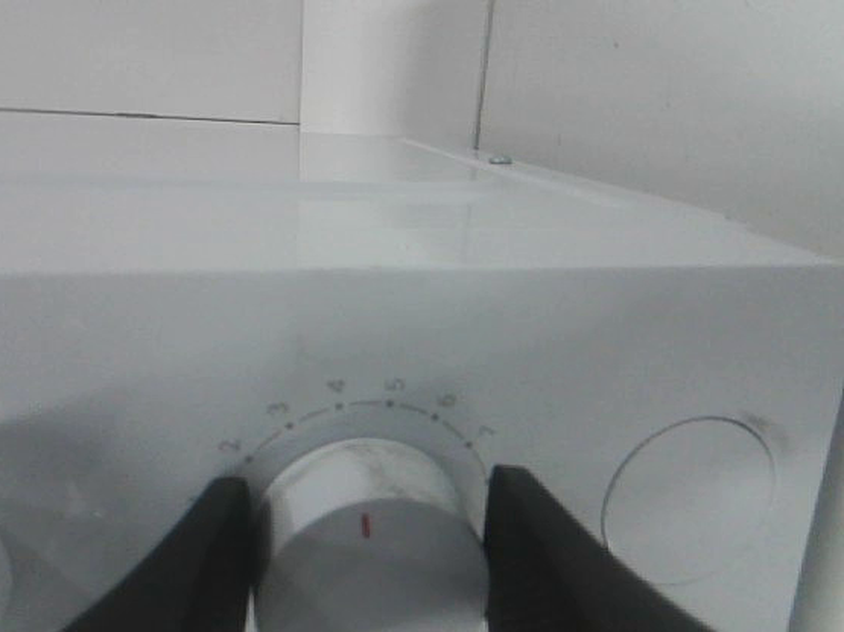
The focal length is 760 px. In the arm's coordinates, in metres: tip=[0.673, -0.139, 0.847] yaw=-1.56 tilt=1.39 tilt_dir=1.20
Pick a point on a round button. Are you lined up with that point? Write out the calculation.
Round button: pixel (686, 502)
Where the gripper would land if it went straight down: (359, 534)
Gap right in the picture ~ 0.001 m
Gap up in the picture ~ 0.003 m
Picture right, in the arm's axes = (cos(yaw), sin(yaw)) = (cos(-1.56), sin(-1.56)) = (0.011, -1.000)
Picture up, in the arm's axes = (-sin(yaw), cos(yaw)) = (1.000, 0.011)
Move = gap right * picture right + gap up * picture up = 0.001 * (0.011, -1.000) + 0.003 * (1.000, 0.011) = (0.003, -0.001) m
Goal = tip + move = (0.673, -0.139) + (0.003, -0.001) = (0.676, -0.140) m
Distance to move = sqrt(0.003**2 + (-0.001)**2) = 0.003 m
Lined up (within 0.02 m)? 0.003 < 0.02, so yes
